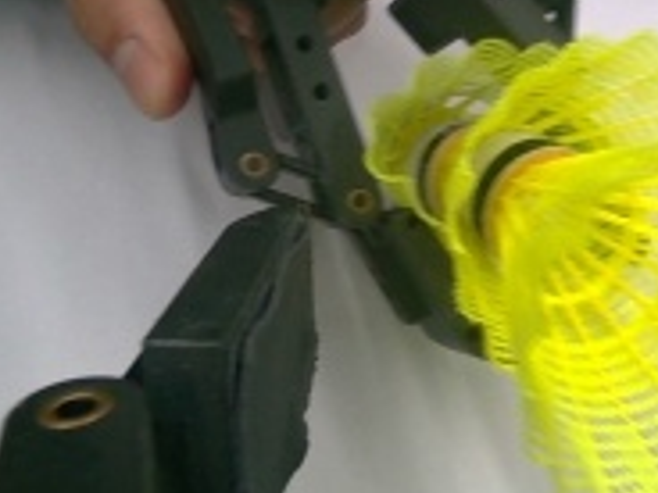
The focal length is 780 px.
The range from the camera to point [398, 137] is 6.4in.
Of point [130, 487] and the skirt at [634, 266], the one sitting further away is the skirt at [634, 266].
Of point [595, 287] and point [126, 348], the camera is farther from point [126, 348].
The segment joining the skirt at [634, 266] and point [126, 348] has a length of 5.1in.
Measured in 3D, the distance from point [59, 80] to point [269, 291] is 7.5in.
